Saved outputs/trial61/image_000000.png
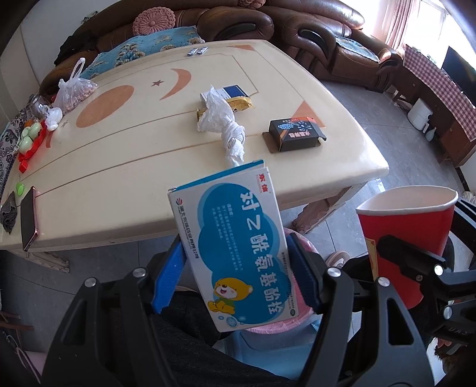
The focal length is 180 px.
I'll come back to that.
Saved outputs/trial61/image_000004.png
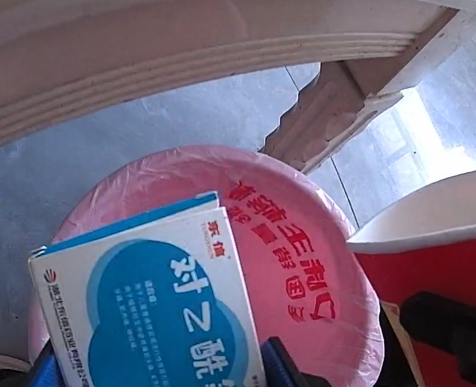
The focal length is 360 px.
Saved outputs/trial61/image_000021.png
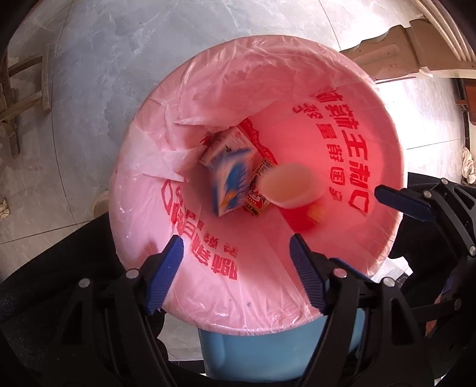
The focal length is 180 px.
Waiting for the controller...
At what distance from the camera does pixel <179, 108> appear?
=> Roughly 9.9 centimeters.
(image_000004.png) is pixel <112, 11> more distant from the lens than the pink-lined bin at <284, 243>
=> Nope
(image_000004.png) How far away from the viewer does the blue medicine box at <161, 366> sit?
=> About 9.1 centimeters from the camera.
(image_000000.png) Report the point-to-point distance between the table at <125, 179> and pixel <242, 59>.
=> Around 51.2 centimeters, point to point.
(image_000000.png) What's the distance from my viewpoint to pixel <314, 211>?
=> Estimated at 51.9 centimeters.
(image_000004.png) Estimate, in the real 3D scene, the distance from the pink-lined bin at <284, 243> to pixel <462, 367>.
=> Best guess: 27.0 centimeters.
